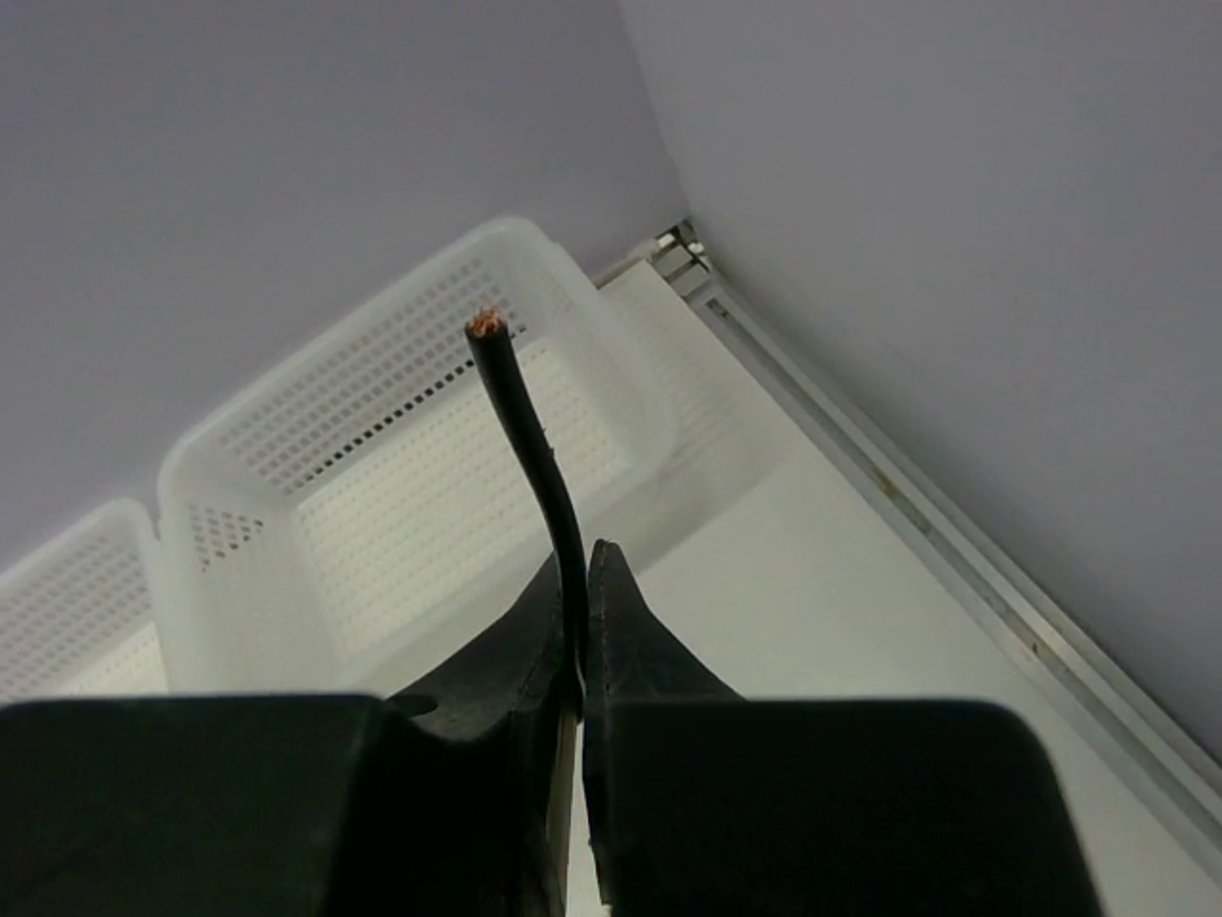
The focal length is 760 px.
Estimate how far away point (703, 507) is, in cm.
53.0
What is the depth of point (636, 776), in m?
0.032
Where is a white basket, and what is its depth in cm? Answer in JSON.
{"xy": [350, 505], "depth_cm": 62.1}
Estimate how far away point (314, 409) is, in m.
0.591
